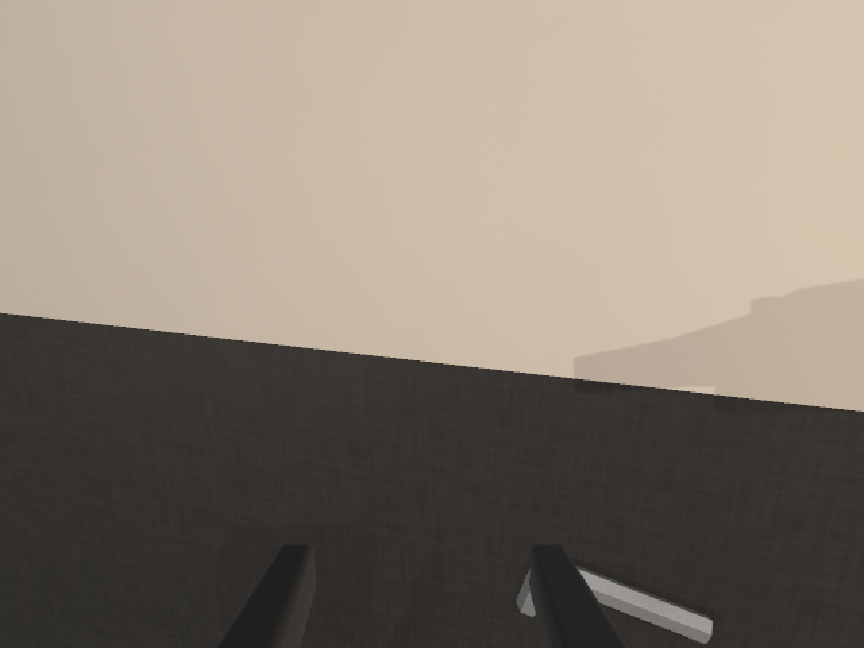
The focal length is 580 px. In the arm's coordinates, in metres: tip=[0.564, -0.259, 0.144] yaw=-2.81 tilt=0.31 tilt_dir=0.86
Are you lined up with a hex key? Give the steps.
Hex key: at (635, 605)
Where the gripper would land: (491, 382)
Error right in the image ≈ 0.050 m
Error up in the image ≈ -0.068 m
Image right, in the arm's axes = (cos(yaw), sin(yaw)) = (cos(-2.81), sin(-2.81)) = (-0.946, -0.326)
Image up, in the arm's axes = (-sin(yaw), cos(yaw)) = (0.326, -0.946)
Move = error right × image right + error up × image up = 0.050 × (-0.946, -0.326) + (-0.068) × (0.326, -0.946) = (-0.069, 0.048) m
Goal = tip + move = (0.564, -0.259) + (-0.069, 0.048) = (0.495, -0.211) m
Distance to move = √((-0.069)² + 0.048²) = 0.084 m
Lined up (within 0.02 m)? 0.084 ≥ 0.02, so no
